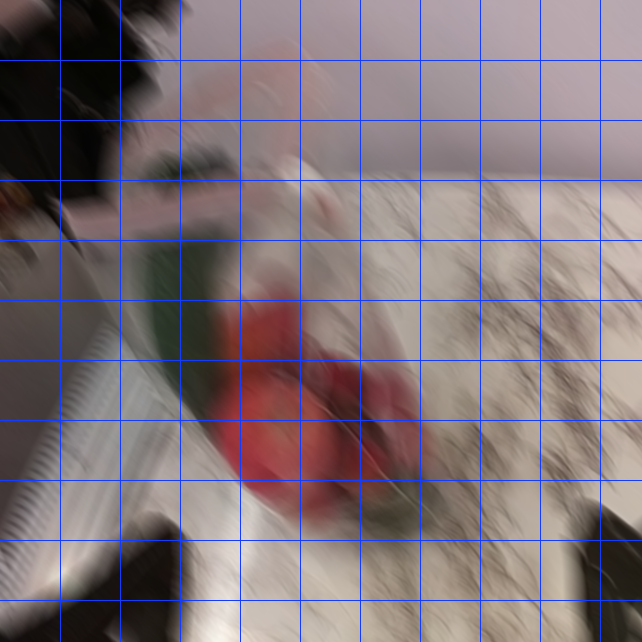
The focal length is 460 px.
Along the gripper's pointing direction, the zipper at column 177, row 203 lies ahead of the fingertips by 69 millimetres.
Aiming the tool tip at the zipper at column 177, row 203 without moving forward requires 60 millimetres to the left and 62 millimetres up.
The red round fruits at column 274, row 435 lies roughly 119 millimetres from the fingertips.
